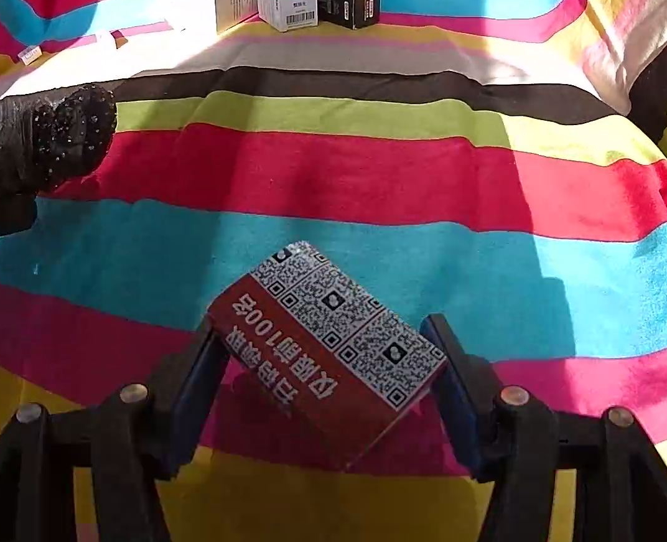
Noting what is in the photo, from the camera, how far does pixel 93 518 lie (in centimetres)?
9.1

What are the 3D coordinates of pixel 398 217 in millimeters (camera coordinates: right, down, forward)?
(29, -23, 166)

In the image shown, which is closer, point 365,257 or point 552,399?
point 552,399

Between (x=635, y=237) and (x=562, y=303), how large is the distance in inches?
2.56

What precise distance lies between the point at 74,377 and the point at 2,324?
6.1 centimetres

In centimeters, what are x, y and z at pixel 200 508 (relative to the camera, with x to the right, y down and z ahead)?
(-4.0, 7.5, 9.8)

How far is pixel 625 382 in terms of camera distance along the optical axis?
0.11 m

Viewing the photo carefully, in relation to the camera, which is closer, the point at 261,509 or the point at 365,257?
the point at 261,509

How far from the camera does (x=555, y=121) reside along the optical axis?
0.20 meters

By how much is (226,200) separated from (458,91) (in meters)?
0.17

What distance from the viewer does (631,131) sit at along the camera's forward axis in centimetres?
18.4

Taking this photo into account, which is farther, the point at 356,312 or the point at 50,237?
the point at 50,237

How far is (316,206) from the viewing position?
172 mm

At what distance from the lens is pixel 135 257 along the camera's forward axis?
0.16 metres

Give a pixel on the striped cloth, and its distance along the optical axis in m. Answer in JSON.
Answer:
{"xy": [382, 160], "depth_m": 0.186}

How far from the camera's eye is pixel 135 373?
12.5 cm

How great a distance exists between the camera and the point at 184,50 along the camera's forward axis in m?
0.30

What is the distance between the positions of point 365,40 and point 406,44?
0.04m
